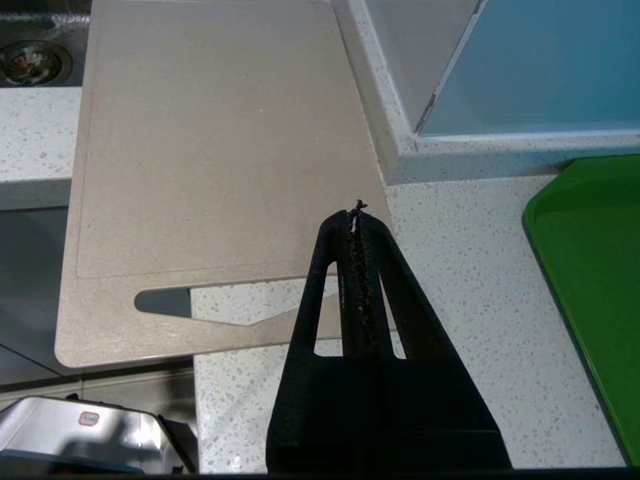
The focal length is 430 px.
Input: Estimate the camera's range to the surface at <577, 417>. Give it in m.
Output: Somewhere near 0.307 m.
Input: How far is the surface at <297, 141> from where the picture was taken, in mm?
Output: It's roughly 375 mm from the lens.
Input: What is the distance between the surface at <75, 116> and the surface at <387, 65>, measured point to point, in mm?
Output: I'd say 269 mm.
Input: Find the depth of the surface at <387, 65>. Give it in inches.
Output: 14.9 in, roughly.
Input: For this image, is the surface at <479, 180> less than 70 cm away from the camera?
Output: Yes.
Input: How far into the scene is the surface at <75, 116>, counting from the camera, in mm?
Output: About 347 mm from the camera.
